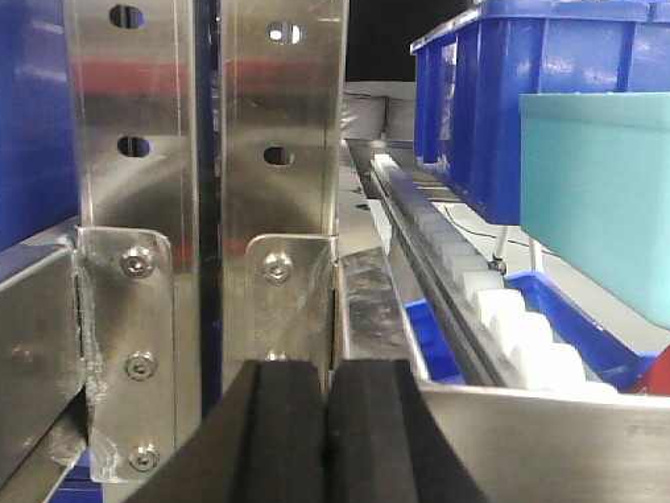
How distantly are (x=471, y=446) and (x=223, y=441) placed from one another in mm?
107

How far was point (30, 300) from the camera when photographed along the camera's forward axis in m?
0.254

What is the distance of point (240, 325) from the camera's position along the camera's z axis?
0.292 metres

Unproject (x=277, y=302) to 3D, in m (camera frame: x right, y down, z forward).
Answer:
(-0.026, 0.023, 0.291)

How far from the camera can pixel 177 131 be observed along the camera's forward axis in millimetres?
254

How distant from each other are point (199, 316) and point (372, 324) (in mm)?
96

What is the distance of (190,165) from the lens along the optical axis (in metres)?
0.261

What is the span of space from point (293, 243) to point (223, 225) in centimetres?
3.1

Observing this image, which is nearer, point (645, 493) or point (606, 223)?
point (645, 493)

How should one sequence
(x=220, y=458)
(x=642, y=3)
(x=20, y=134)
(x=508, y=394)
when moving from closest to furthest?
1. (x=220, y=458)
2. (x=508, y=394)
3. (x=20, y=134)
4. (x=642, y=3)

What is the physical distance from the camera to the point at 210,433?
94 millimetres

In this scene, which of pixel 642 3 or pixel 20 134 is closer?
pixel 20 134

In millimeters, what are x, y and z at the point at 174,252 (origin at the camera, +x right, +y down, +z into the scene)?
(-68, 1, 275)

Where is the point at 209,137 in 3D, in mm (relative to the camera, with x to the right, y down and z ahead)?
(-52, -47, 265)

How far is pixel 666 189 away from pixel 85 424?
11.17 inches

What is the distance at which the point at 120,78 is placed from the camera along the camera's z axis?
0.810 ft

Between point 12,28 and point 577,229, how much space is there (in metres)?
0.329

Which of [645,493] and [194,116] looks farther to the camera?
[194,116]

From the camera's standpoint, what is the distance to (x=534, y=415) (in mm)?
181

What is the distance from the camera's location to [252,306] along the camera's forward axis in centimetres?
29.0

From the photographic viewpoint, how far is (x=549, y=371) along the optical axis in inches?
10.25

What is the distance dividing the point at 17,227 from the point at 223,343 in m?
0.122

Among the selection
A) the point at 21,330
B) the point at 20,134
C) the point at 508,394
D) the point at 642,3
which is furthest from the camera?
the point at 642,3
